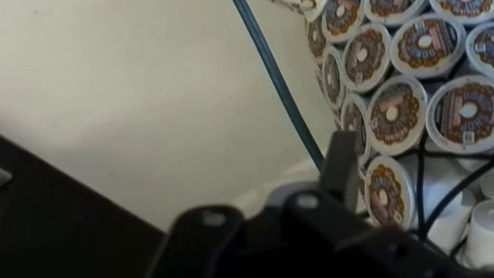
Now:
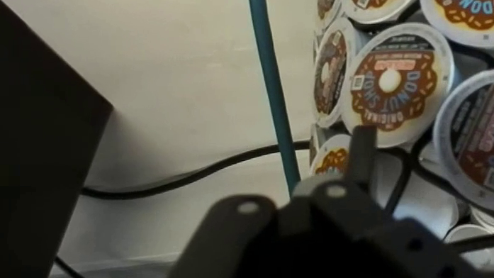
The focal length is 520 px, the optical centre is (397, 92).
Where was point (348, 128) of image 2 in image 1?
[379, 151]
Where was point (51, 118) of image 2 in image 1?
[151, 268]
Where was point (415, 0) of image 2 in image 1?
[390, 65]
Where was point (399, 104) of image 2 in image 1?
[402, 123]
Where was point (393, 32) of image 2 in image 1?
[384, 87]
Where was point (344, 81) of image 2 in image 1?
[365, 127]
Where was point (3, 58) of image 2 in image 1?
[107, 231]
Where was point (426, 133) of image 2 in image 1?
[423, 132]
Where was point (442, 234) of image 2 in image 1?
[455, 186]
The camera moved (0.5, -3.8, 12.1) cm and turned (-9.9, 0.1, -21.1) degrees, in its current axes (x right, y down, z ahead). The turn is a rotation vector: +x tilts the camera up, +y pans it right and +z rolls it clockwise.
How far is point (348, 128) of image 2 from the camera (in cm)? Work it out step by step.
Same point in image 1: (379, 151)
Lens distortion: small
With the camera's turn undone = (379, 151) rotated by (9.9, -0.1, 21.1) degrees = (375, 52)
Parallax in y = 52 − 128 = -76 px
Pixels from centre = 52 − 92 = -40 px
Depth = (focal length × move down − pixels from centre × move ahead) / parallax = (520 × (-3.8) − (-40) × 12.1) / (-76) = (-1976 − (-484)) / (-76) = -1492 / (-76) = 19.6 cm
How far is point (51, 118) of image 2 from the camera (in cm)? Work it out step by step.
Same point in image 1: (151, 268)
Lens distortion: small
With the camera's turn undone = (151, 268) rotated by (9.9, -0.1, 21.1) degrees = (127, 78)
Parallax in x = 127 − 51 = 76 px
Pixels from centre = 127 − 397 = -270 px
Depth = (focal length × move right − pixels from centre × move ahead) / parallax = (520 × 0.5 − (-270) × 12.1) / 76 = (260 − (-3267)) / 76 = 3527 / 76 = 46.4 cm
